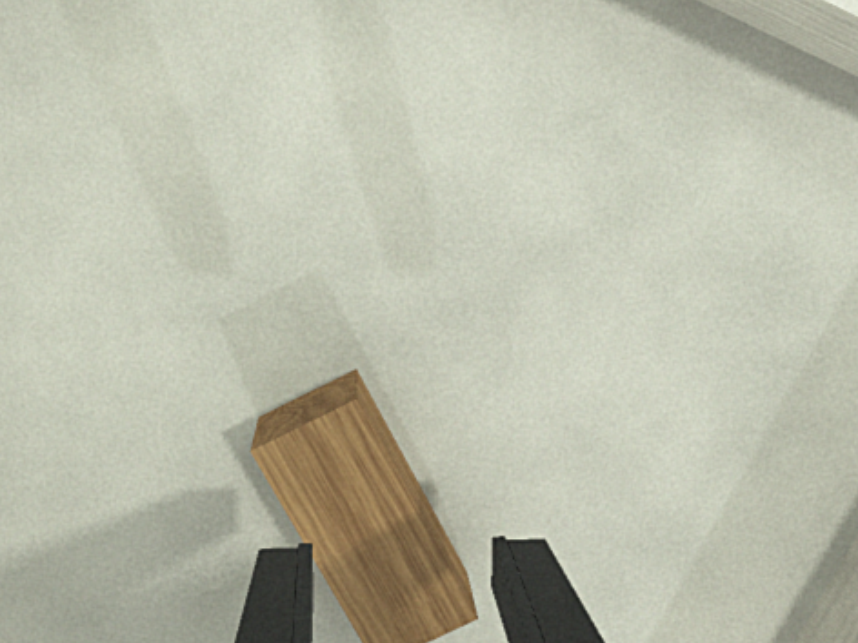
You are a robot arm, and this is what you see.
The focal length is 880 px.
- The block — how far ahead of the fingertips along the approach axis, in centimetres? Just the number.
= 1.8
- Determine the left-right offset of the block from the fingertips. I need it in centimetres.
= 0.5 left
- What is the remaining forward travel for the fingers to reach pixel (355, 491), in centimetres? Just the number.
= 1.8
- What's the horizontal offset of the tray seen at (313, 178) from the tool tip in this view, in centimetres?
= 1.4 left
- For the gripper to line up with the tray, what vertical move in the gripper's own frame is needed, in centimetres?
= 5.8 up
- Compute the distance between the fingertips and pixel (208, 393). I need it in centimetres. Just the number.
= 5.1
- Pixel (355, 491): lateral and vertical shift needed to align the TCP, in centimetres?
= 0.7 left, 0.4 up
